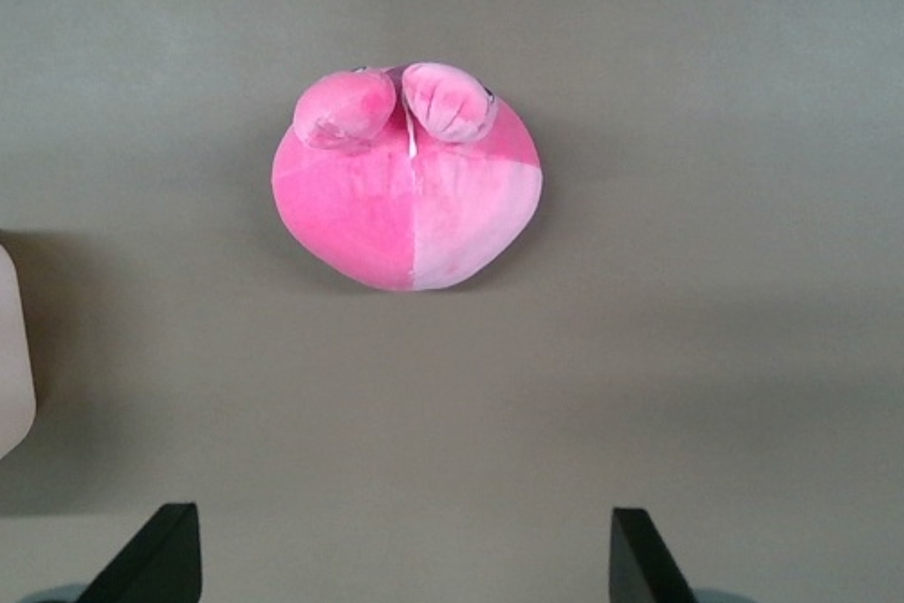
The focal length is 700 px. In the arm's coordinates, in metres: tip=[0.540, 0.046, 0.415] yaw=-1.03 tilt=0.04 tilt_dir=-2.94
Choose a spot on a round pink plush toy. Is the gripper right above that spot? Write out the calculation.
Round pink plush toy: at (408, 177)
Spot straight below the gripper: (444, 285)
Gap right in the image ~ -0.019 m
Gap up in the image ~ 0.077 m
Image right, in the arm's axes = (cos(yaw), sin(yaw)) = (cos(-1.03), sin(-1.03)) = (0.515, -0.857)
Image up, in the arm's axes = (-sin(yaw), cos(yaw)) = (0.857, 0.515)
Move = gap right * image right + gap up * image up = -0.019 * (0.515, -0.857) + 0.077 * (0.857, 0.515) = (0.056, 0.056) m
Target = tip + move = (0.540, 0.046) + (0.056, 0.056) = (0.596, 0.102) m
Distance to move = sqrt(0.056**2 + 0.056**2) = 0.079 m
Lined up (within 0.02 m)? 0.079 >= 0.02, so no
